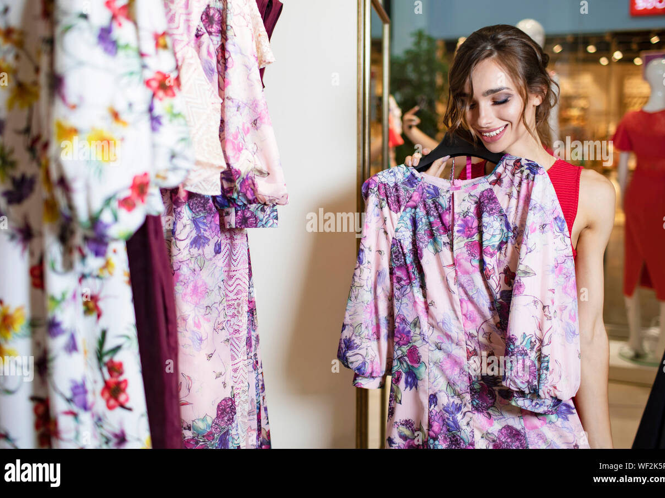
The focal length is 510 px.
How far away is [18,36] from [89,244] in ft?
0.99

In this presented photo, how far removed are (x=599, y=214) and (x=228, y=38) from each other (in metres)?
0.97

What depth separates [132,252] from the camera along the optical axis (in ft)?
2.72

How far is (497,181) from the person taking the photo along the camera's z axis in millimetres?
1168

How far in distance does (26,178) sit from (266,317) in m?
1.04

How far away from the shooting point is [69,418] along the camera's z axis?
2.27 ft

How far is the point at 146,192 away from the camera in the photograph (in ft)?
2.18

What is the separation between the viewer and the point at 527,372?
1.05 m

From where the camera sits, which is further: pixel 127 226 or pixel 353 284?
pixel 353 284

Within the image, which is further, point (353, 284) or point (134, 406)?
point (353, 284)

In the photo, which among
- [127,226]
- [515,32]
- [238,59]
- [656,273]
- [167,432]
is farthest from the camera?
[656,273]

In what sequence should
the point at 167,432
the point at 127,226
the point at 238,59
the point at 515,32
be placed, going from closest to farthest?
the point at 127,226 < the point at 167,432 < the point at 238,59 < the point at 515,32

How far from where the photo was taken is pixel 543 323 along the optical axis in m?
1.07

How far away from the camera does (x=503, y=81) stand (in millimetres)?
1206

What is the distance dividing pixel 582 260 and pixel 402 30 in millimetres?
1134

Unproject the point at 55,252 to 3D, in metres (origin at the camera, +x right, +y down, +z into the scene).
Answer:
(-0.37, 0.00, 0.69)

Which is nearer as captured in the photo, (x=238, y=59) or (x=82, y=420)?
(x=82, y=420)

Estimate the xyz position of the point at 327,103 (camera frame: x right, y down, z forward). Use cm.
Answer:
(-2, -45, 158)

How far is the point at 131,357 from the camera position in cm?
72

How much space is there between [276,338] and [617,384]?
2.20 meters

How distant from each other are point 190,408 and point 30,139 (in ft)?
1.88

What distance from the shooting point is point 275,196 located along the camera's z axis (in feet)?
3.41

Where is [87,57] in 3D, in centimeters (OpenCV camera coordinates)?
(-30, -24, 64)
